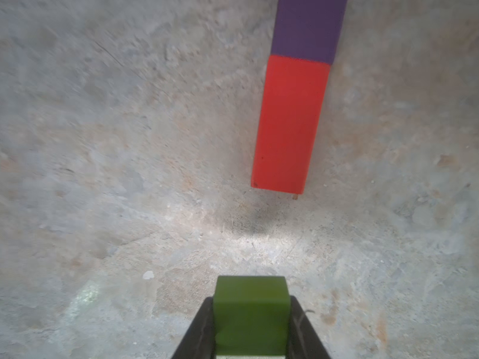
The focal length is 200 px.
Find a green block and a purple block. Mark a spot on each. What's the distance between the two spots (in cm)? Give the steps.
Green block: at (250, 299), depth: about 8.1 cm
Purple block: at (308, 20), depth: about 9.1 cm
Offset in the image plane: about 11.6 cm
Depth offset = 9.1 - 8.1 = 1.0 cm
Total distance = sqrt(offset in the image plane^2 + depth offset^2) = sqrt(11.6^2 + 1.0^2) = 11.6 cm
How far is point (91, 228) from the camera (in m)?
0.14
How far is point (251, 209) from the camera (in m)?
0.13
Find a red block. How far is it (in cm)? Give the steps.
Location: (296, 78)
Edges: (259, 120), (316, 129)
Span in pixels = sqrt((316 - 259)^2 + (129 - 120)^2) = 58 px
Physical span: about 2.9 cm
Distance from the camera = focal length * physical span / span in pixels = 200 * 2.9 / 58 = 10.0 cm
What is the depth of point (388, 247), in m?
0.14
